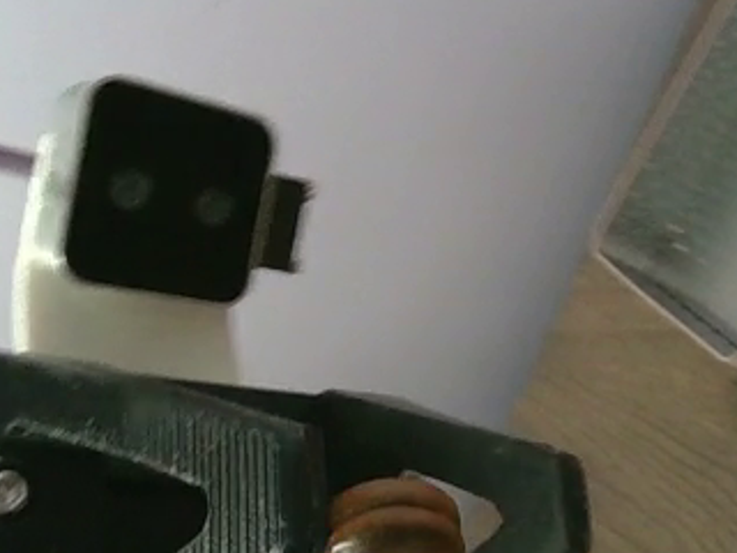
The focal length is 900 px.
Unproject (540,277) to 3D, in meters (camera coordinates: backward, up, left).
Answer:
(-0.708, -0.001, -0.136)

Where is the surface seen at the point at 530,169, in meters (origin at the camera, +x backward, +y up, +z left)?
(-0.693, 0.082, -0.126)

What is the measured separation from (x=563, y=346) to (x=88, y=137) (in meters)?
0.482

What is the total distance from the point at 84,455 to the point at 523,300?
58.5 cm

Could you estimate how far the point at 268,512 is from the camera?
0.101 metres

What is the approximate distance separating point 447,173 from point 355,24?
12.7 centimetres

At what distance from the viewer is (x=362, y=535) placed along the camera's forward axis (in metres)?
0.095

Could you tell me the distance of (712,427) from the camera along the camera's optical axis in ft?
1.457

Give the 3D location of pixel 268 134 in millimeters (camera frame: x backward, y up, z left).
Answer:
(-195, 30, 21)

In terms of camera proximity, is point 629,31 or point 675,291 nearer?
point 675,291

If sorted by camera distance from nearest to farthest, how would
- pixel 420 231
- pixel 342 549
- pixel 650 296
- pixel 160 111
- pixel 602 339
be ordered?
pixel 342 549
pixel 160 111
pixel 650 296
pixel 602 339
pixel 420 231

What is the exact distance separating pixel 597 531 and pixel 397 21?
14.82 inches

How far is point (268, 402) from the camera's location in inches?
6.93

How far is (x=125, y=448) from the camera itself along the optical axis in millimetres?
122

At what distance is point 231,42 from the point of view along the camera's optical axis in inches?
24.66

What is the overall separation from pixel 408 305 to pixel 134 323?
0.504m

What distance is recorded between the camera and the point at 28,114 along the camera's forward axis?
23.66 inches

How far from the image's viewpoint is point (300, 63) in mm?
640

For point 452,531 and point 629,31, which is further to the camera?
point 629,31

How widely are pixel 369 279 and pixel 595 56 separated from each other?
245 mm

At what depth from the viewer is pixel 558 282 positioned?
28.06 inches

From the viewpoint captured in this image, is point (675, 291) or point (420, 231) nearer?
point (675, 291)

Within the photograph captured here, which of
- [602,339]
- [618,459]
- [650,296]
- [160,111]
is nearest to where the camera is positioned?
[160,111]
